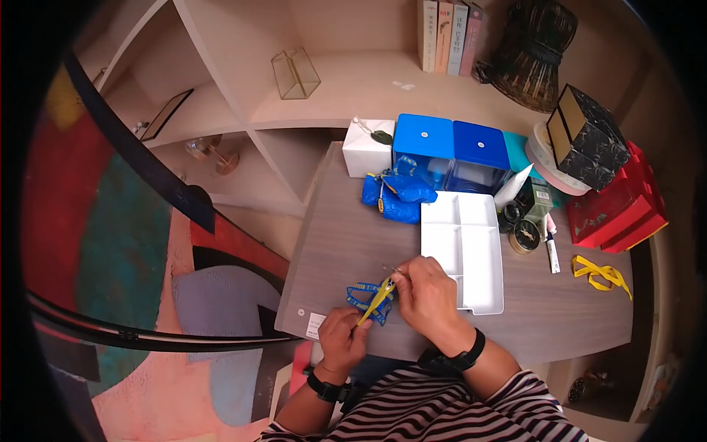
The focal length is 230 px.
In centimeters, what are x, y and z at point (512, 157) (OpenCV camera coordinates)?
(30.3, -14.4, 37.6)

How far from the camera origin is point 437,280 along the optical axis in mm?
290

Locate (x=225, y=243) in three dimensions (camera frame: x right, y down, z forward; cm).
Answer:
(-42.1, 4.8, 59.7)

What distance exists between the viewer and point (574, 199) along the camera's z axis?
1.330ft

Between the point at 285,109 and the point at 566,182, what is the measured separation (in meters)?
0.77

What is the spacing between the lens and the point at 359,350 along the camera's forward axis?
32.0 centimetres

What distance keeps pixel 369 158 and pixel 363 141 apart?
0.123 ft

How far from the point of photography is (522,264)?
406mm

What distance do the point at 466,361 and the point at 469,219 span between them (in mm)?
284

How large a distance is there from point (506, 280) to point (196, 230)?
73.7cm

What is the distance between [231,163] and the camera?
126.8cm

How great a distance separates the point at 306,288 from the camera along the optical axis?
43.8cm

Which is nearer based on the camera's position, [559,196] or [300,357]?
[559,196]

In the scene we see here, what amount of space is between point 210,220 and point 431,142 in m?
0.61

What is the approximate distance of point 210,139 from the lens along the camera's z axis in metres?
1.03

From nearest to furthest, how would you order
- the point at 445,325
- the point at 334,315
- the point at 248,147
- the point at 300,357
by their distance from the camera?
the point at 445,325 → the point at 334,315 → the point at 300,357 → the point at 248,147

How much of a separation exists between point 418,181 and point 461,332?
0.28 m

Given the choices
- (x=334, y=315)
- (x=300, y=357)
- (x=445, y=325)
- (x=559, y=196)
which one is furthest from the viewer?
(x=300, y=357)

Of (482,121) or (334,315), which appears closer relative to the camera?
(334,315)

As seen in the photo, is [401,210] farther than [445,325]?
Yes

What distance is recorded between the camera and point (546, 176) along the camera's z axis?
345mm

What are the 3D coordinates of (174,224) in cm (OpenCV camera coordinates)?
(-43.3, -0.6, 38.4)

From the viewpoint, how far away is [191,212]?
467 mm
